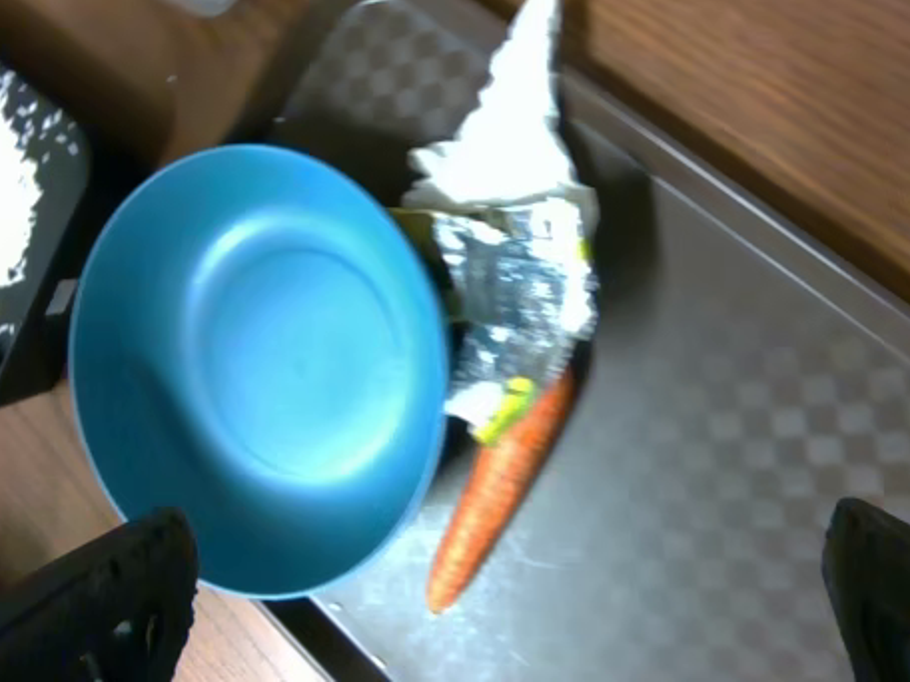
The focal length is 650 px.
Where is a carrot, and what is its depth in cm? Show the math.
Position in the image: (507, 463)
Edge pixels: (472, 476), (520, 501)
Apparent size = √((520 - 472)² + (501 - 476)²) = 54 px
True size ≈ 2.4 cm
Distance from the camera = focal length · true size / apparent size = 650 · 2.4 / 54 = 28.9 cm
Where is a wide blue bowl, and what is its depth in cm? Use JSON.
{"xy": [258, 336], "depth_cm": 33.3}
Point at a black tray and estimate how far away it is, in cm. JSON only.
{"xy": [783, 395], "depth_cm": 26.4}
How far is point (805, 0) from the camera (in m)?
0.26
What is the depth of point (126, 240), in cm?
30.9
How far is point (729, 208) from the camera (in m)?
0.27
